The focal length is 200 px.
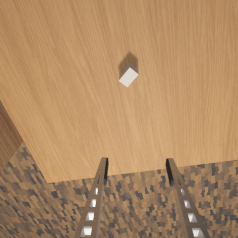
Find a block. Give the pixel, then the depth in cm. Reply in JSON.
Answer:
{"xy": [128, 74], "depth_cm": 38.5}

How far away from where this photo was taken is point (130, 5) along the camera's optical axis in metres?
0.35

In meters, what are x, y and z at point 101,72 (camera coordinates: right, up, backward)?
(-0.036, 0.095, -0.416)

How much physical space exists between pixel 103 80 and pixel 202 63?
0.20m

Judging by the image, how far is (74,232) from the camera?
72.43 inches

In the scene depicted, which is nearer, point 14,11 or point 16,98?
point 14,11

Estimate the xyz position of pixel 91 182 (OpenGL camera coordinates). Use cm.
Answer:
(-19.8, -46.3, -148.2)

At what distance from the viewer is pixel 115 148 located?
1.702ft

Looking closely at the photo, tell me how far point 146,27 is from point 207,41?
4.68 inches

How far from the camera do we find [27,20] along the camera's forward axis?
0.37 m

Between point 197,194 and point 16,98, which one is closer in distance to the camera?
point 16,98

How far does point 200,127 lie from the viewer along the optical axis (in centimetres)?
47.2

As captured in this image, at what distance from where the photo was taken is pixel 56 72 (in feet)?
1.38

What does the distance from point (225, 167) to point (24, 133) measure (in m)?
1.31

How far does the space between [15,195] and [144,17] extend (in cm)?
170.2

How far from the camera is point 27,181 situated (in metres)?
1.51

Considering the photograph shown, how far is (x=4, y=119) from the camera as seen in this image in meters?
0.77
